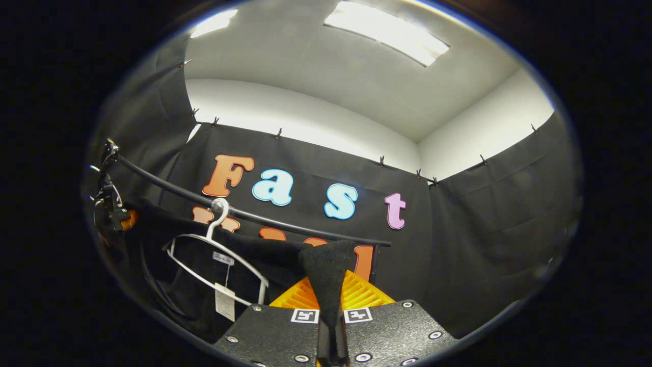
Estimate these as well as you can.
nearer the camera, point (437, 285) or point (367, 139):
Point (437, 285)
distance camera to point (418, 110):
1.95m
depth diff point (375, 142) - point (462, 231):
1.35m
point (415, 101) depth estimate:
1.82m
spatial distance point (375, 142) to point (415, 101):
1.02m
point (387, 154) distance to camera:
2.14m
